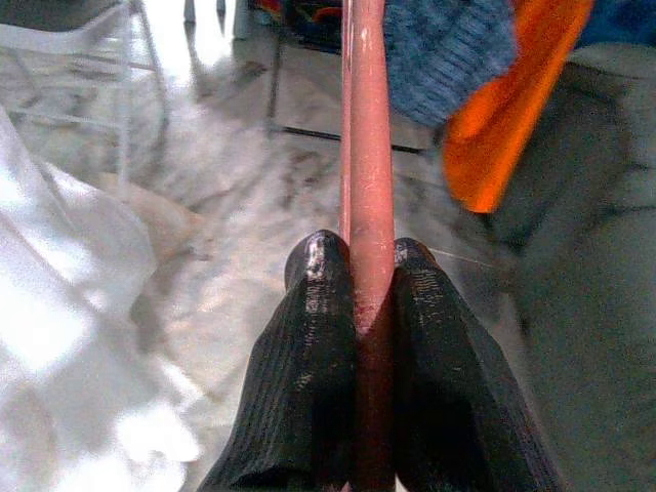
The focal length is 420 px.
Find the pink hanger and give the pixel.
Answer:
(367, 123)

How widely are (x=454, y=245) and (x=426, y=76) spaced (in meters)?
0.474

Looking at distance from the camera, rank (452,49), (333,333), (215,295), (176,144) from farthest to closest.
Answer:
(176,144)
(215,295)
(452,49)
(333,333)

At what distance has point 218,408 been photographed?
74.9cm

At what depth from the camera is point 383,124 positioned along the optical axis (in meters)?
0.095

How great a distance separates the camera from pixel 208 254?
0.952m

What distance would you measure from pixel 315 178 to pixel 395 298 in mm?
1129

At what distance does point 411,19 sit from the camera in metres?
0.737

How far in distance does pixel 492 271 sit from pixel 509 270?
0.133 feet

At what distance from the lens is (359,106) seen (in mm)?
98

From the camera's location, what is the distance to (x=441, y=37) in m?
0.721

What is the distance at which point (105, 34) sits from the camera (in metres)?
0.864

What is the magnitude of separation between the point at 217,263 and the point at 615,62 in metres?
0.911

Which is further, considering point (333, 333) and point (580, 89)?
point (580, 89)

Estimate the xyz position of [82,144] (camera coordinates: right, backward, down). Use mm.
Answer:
(-658, -1105, -261)

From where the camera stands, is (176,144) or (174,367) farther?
(176,144)

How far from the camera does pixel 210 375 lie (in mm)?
786

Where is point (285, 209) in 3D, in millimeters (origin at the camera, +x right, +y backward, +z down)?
(-111, -1086, -83)
